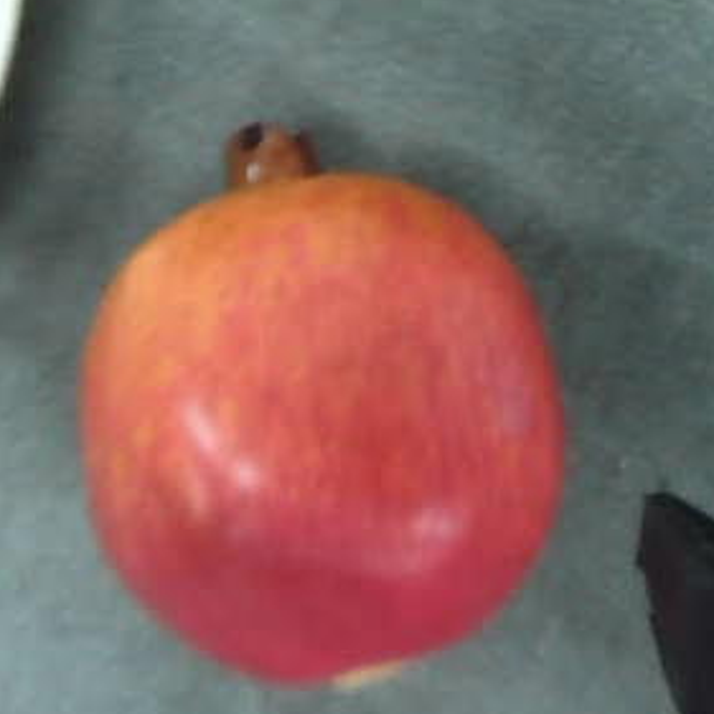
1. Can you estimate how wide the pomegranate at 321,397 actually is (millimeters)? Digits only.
73
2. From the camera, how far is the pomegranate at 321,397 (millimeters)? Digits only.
151
